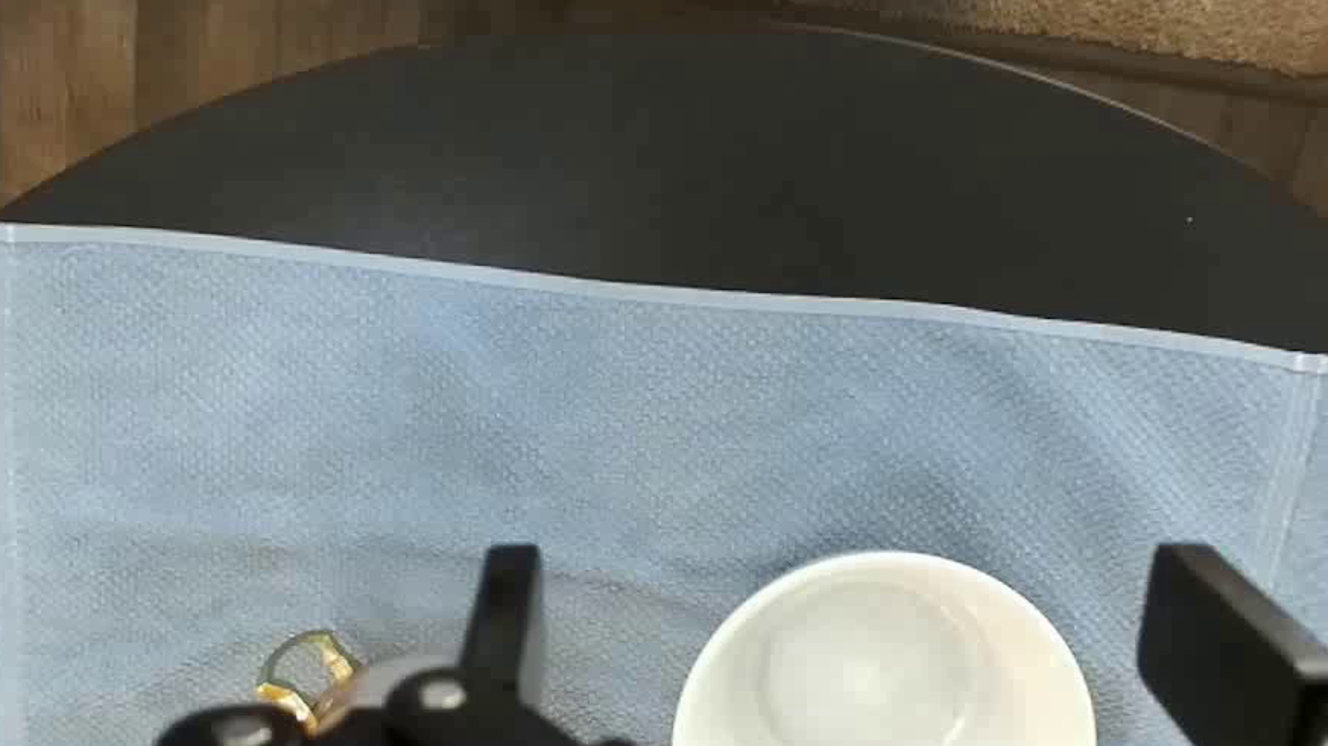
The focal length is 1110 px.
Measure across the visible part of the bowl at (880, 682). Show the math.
Physical size ≈ 15.4 cm
Edge pixels: (678, 698), (1087, 687)
Apparent size = √((1087 − 678)² + (698 − 687)²) = 409 px
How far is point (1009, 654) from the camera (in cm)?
45.0
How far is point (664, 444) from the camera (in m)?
0.48
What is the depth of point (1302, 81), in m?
1.12
